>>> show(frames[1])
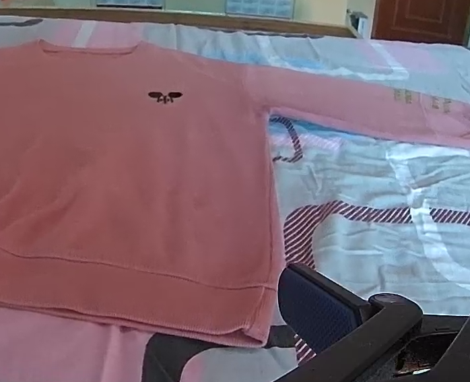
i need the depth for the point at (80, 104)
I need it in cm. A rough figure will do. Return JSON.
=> {"result_cm": 52}
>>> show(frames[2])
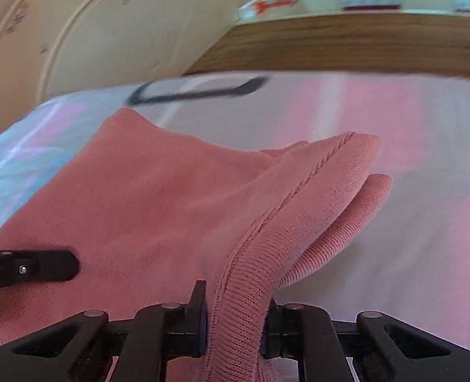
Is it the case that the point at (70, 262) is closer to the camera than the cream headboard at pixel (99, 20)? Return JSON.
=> {"result": true}
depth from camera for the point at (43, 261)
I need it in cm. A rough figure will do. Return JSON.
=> {"result_cm": 15}
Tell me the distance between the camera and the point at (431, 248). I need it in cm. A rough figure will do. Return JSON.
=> {"result_cm": 21}
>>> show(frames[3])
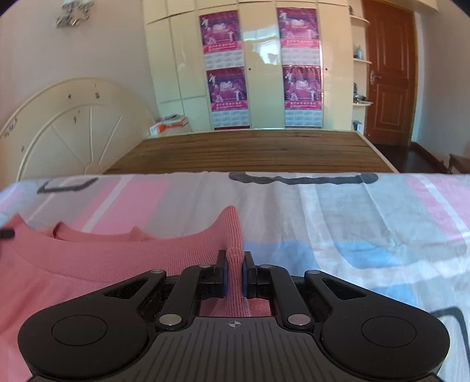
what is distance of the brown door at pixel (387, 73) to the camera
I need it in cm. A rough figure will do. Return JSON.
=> {"result_cm": 187}
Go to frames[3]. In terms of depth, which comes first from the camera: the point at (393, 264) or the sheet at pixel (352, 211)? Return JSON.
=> {"result": "point at (393, 264)"}
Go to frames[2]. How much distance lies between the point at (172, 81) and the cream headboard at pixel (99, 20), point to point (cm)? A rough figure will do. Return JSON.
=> {"result_cm": 83}
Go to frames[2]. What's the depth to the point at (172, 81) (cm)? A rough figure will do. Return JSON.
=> {"result_cm": 55}
